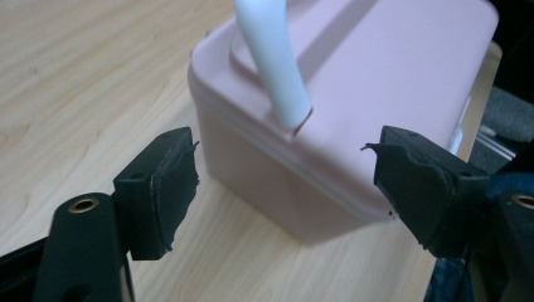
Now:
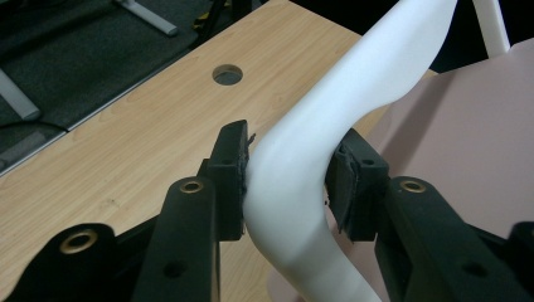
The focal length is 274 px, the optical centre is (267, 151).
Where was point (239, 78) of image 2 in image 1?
out of view
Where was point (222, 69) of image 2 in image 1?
out of view
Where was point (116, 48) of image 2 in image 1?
out of view
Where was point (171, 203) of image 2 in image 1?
on the gripper
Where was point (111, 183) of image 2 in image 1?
[34, 54]
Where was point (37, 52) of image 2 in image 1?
out of view
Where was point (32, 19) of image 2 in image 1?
out of view
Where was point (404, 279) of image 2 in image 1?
on the gripper
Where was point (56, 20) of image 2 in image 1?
out of view
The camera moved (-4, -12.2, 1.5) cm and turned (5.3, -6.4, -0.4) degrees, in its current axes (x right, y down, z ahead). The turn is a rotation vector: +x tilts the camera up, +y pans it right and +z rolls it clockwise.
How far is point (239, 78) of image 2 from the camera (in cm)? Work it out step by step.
Match in image 1: out of view, so can't triangulate
Estimated depth: about 44.7 cm
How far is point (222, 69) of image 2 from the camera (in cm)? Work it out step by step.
Match in image 1: out of view, so can't triangulate
Estimated depth: about 45.6 cm
